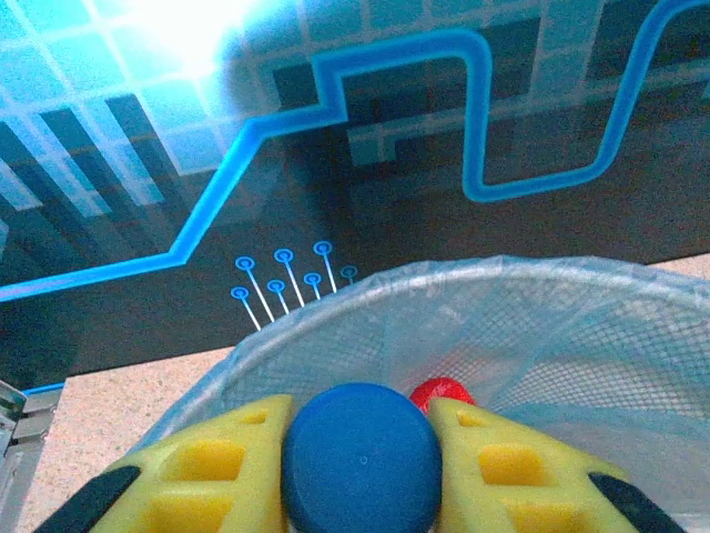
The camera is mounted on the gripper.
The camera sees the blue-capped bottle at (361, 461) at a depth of 76 mm.
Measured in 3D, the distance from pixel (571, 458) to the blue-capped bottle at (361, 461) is 34 mm.
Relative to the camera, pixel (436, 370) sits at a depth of 190 mm.
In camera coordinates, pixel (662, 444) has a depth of 168 mm.
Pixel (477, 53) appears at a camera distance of 284 mm.
